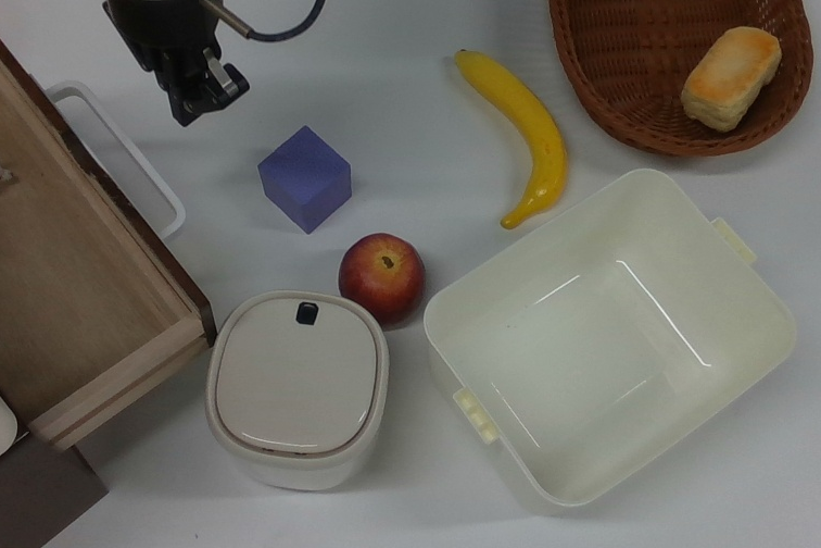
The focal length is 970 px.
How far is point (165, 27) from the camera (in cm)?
61.2
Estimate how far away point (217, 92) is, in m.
0.664
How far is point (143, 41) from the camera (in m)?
0.627
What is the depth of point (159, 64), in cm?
69.7
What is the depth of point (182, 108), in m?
0.737
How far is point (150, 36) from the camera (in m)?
0.620
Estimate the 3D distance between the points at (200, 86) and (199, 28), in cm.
9.0
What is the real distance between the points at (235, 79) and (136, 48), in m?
0.093
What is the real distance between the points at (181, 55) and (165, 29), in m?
0.045
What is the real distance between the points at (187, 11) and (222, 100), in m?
0.076
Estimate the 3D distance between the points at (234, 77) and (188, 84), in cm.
6.1
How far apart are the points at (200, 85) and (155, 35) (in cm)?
9.5
